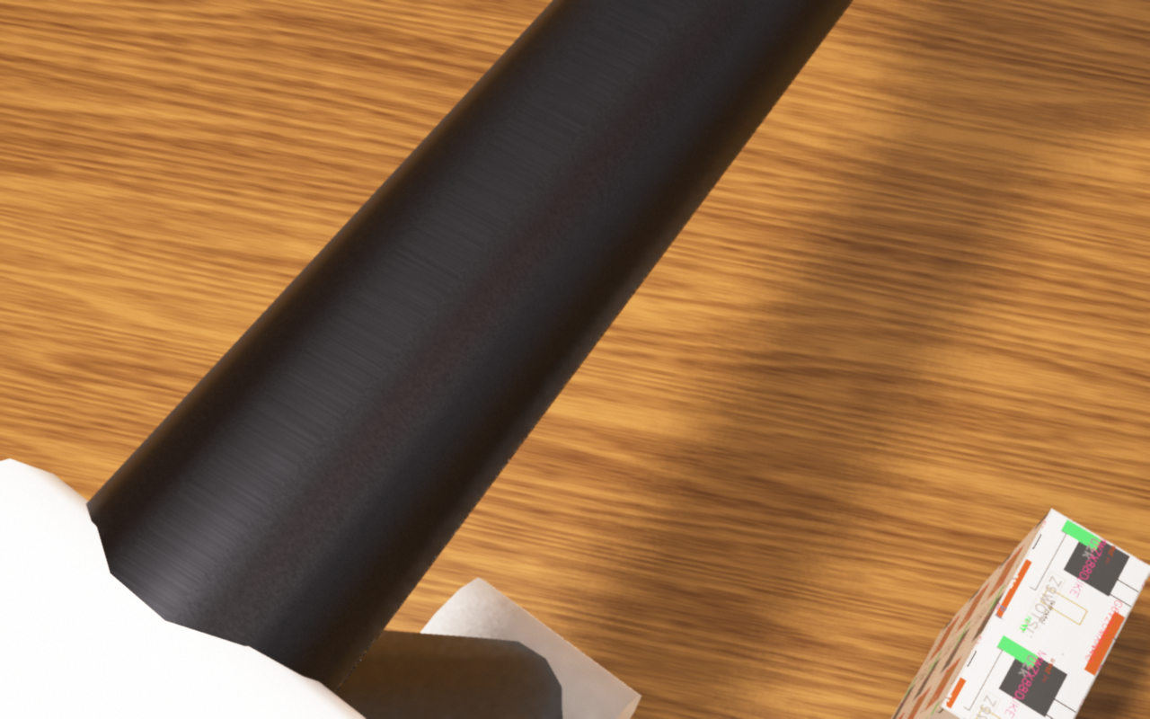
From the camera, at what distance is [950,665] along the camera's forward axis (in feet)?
1.95

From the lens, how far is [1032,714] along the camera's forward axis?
0.54 m

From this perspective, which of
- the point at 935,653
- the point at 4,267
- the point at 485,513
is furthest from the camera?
the point at 4,267

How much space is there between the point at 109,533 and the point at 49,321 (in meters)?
0.61

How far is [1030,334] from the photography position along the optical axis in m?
0.80

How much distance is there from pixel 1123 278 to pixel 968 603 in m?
0.24

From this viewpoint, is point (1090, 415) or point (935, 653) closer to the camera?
point (935, 653)

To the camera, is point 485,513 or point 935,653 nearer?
point 935,653

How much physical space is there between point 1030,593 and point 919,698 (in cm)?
10.0

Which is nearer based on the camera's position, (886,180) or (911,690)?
(911,690)

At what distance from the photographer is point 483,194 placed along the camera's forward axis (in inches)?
10.55

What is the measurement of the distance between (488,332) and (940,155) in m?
0.63

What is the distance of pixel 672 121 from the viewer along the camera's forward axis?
0.29m

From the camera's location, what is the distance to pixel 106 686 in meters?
0.21

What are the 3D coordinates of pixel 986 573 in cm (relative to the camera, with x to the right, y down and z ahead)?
(19.9, 10.3, 74.9)

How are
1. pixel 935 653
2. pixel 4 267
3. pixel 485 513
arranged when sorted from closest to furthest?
pixel 935 653
pixel 485 513
pixel 4 267

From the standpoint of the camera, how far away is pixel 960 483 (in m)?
0.77

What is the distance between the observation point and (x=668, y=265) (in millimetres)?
816

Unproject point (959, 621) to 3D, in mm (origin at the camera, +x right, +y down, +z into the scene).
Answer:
(165, 112, 666)

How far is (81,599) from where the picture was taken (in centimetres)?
21.4

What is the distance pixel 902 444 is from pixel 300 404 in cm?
57.5

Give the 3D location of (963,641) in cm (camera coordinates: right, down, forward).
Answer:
(15.0, 10.9, 59.9)

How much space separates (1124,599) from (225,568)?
0.42 meters
